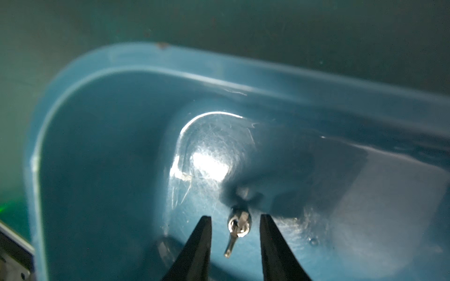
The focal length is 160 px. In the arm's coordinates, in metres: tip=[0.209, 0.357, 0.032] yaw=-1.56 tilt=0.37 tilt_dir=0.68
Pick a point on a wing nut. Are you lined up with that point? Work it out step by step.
Wing nut: at (238, 225)
Where the gripper would land: (238, 210)
Error right in the picture ≈ 0.001 m
Error up in the picture ≈ -0.009 m
Picture right, in the arm's axes = (cos(yaw), sin(yaw)) = (cos(-1.56), sin(-1.56)) = (0.011, -1.000)
Picture up, in the arm's axes = (-sin(yaw), cos(yaw)) = (1.000, 0.011)
Move = error right × picture right + error up × picture up = 0.001 × (0.011, -1.000) + (-0.009) × (1.000, 0.011) = (-0.009, -0.001) m
Goal = tip + move = (0.209, 0.357) + (-0.009, -0.001) = (0.200, 0.356) m
Distance to move = √((-0.009)² + (-0.001)²) = 0.009 m
Lined up (within 0.02 m)? 0.009 < 0.02, so yes
